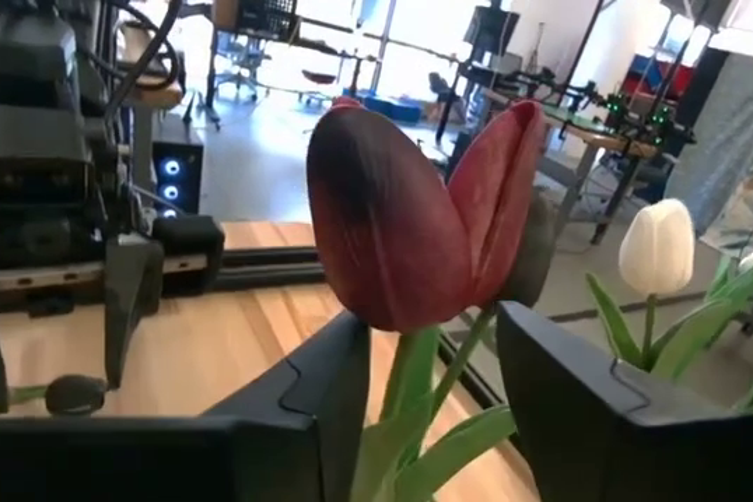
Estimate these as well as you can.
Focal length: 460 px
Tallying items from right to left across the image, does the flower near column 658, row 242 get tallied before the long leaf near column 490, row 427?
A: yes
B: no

A

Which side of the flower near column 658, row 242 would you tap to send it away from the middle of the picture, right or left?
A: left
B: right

A

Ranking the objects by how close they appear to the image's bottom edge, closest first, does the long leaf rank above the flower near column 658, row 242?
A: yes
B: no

A

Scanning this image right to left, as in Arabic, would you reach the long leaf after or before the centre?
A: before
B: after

A

